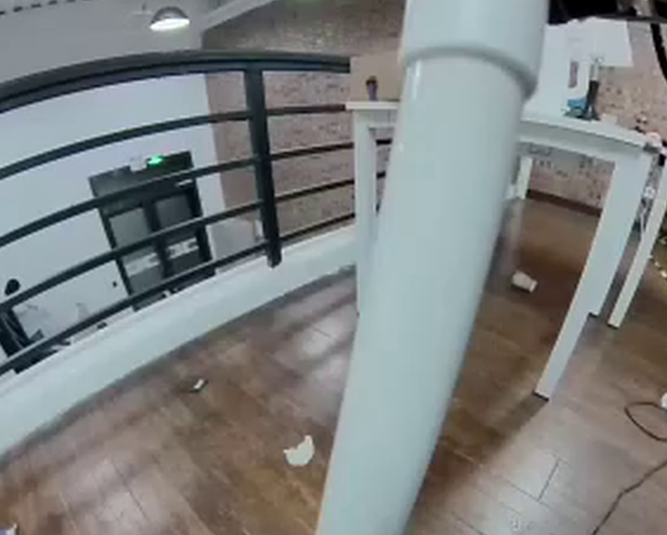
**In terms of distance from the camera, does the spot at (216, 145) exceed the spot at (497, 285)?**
Yes

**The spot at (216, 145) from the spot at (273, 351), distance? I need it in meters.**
~6.32 m

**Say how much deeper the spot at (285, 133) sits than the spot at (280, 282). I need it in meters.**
~3.86 m

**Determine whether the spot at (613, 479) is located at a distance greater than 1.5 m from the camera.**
No

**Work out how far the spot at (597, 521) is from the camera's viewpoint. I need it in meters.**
~0.57 m

